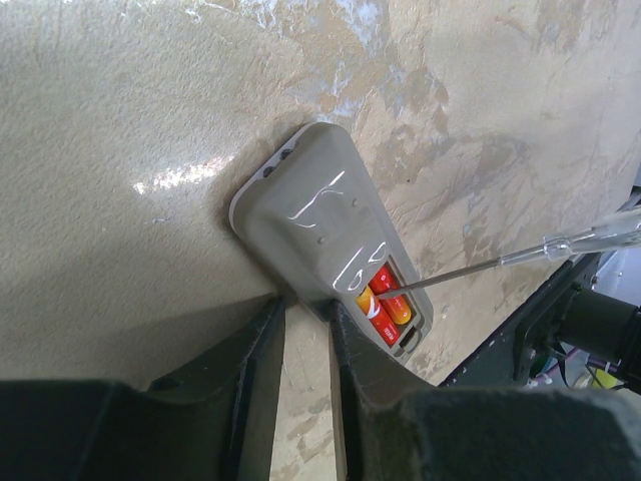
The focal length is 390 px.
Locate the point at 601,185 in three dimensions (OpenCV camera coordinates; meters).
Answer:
(0.301, -0.063, 0.424)

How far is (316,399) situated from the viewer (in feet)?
0.622

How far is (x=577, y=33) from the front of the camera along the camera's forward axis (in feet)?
0.848

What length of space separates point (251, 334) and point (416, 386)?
0.049 meters

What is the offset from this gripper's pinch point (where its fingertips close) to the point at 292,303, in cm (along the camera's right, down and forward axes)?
(-0.6, -0.1, 0.9)

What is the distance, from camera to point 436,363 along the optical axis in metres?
0.272

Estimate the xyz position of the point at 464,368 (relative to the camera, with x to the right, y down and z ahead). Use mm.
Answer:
(108, 98, 306)

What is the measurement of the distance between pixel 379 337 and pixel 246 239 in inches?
3.22

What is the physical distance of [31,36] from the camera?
0.080 metres

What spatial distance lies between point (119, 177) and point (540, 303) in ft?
1.288

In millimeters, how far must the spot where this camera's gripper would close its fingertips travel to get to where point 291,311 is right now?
12

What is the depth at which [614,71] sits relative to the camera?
1.093 feet

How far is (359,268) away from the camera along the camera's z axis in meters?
0.146

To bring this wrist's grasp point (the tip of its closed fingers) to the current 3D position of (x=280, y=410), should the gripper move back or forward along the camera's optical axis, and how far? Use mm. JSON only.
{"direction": "forward", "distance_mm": 25}

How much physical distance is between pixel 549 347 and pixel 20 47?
1.495 feet

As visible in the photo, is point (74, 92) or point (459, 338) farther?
point (459, 338)

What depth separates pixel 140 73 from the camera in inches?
3.75

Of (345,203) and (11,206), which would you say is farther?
(345,203)

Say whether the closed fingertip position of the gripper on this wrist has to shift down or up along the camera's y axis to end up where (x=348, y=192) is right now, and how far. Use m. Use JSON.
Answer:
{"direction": "up", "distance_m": 0.041}

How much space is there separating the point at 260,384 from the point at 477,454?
0.260ft

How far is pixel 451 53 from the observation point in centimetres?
17.5

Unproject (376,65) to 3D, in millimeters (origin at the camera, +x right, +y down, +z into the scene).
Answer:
(19, -67, 147)

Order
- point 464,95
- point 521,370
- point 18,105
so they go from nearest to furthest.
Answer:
point 18,105, point 464,95, point 521,370

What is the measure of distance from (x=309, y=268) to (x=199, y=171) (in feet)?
0.153

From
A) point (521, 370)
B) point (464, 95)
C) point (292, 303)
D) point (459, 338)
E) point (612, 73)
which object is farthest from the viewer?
point (521, 370)

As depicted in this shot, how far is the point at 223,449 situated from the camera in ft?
0.215

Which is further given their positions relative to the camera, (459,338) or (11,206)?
(459,338)
